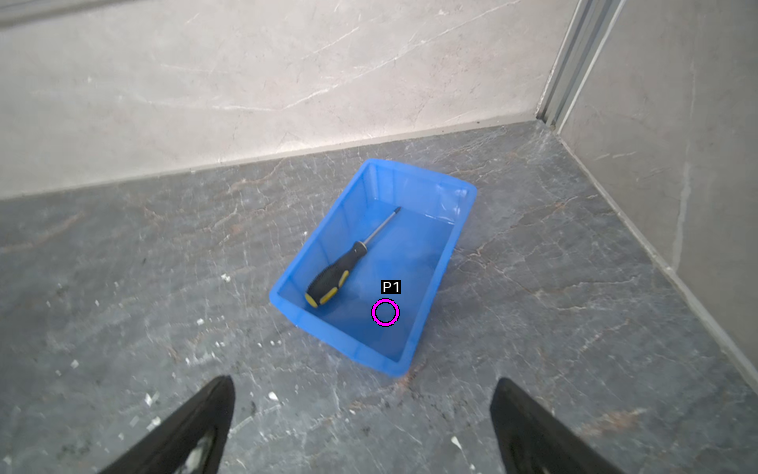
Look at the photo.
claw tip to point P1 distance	7 inches
